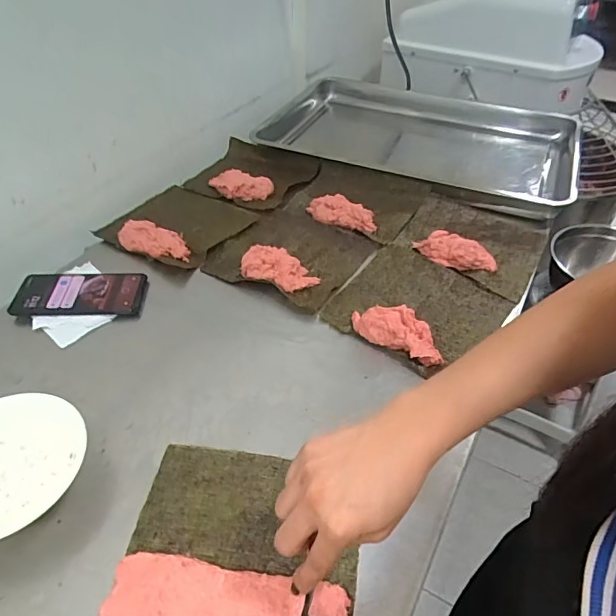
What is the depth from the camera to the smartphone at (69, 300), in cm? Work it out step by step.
Opposite edges: (14, 295), (145, 294)
Physical size parallel to the image plane ≈ 17.9 cm
Apparent size = √((145 - 14)² + (295 - 294)²) = 131 px
Focal length ≈ 460 px
Distance from the camera = focal length × physical size / apparent size = 460 × 17.9 / 131 = 62.9 cm
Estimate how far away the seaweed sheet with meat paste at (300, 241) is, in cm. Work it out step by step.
Opposite edges: (201, 269), (379, 246)
Physical size parallel to the image plane ≈ 27.2 cm
Apparent size = √((379 - 201)² + (269 - 246)²) = 179 px
Distance from the camera = focal length × physical size / apparent size = 460 × 27.2 / 179 = 69.9 cm
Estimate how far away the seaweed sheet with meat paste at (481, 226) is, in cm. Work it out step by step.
Opposite edges: (416, 211), (535, 268)
Physical size parallel to the image plane ≈ 20.9 cm
Apparent size = √((535 - 416)² + (268 - 211)²) = 132 px
Distance from the camera = focal length × physical size / apparent size = 460 × 20.9 / 132 = 72.8 cm
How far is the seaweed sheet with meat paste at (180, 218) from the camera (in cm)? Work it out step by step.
Opposite edges: (94, 235), (259, 215)
Physical size parallel to the image plane ≈ 27.3 cm
Apparent size = √((259 - 94)² + (235 - 215)²) = 166 px
Distance from the camera = focal length × physical size / apparent size = 460 × 27.3 / 166 = 75.7 cm
